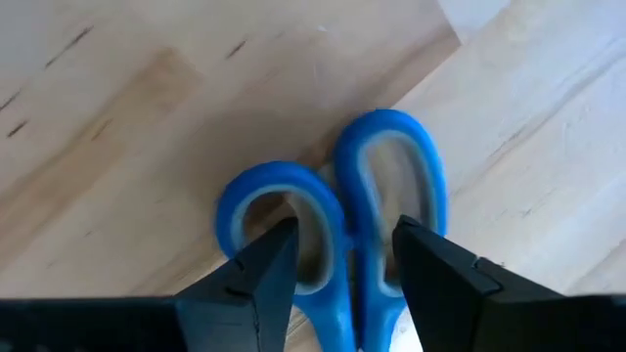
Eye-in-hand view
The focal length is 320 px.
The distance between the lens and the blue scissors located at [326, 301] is 106 mm.
